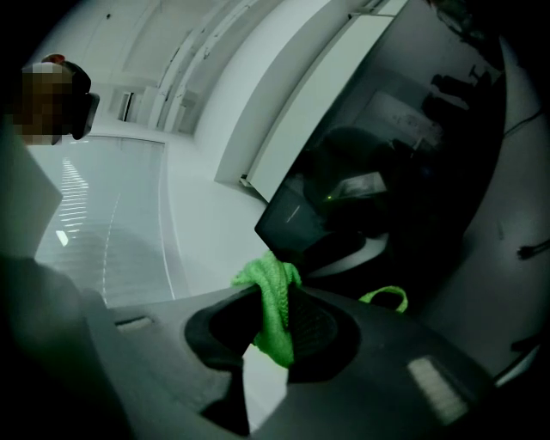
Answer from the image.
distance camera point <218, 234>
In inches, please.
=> 15.3 in
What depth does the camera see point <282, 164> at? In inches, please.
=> 21.4 in
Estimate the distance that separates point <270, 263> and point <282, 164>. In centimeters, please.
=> 51.9 cm
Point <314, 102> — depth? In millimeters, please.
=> 419 mm
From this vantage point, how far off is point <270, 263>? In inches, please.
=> 4.3 in
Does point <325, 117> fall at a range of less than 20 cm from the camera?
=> yes
